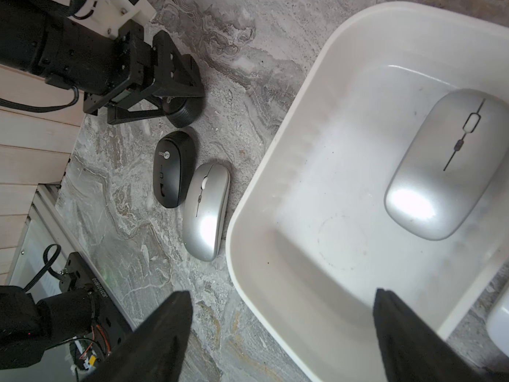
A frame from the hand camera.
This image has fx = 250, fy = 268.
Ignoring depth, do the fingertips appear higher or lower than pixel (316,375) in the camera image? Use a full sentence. The fingertips are higher in the camera image.
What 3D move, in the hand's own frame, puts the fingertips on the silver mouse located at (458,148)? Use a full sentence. Relative to the gripper's fingertips, the silver mouse located at (458,148) is positioned 12.9 centimetres to the right, 1.5 centimetres up and 10.7 centimetres forward.
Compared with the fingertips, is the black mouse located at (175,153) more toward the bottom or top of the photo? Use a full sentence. The black mouse located at (175,153) is closer to the top edge than the fingertips.
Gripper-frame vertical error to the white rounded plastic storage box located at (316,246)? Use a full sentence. The gripper's vertical error to the white rounded plastic storage box located at (316,246), expressed in its own frame, is 9.1 centimetres down.
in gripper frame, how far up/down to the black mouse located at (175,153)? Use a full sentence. The TCP, moving up or down in the gripper's own frame to center on the black mouse located at (175,153), needs to go 4.1 centimetres down.
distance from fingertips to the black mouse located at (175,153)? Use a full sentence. Distance from the claw tips to the black mouse located at (175,153) is estimated at 26.5 centimetres.
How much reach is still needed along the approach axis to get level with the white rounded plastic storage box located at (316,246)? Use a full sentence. Moving straight along its axis, the tool tip reaches the level of the white rounded plastic storage box located at (316,246) after 12.3 centimetres.
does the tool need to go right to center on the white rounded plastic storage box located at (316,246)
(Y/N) Y
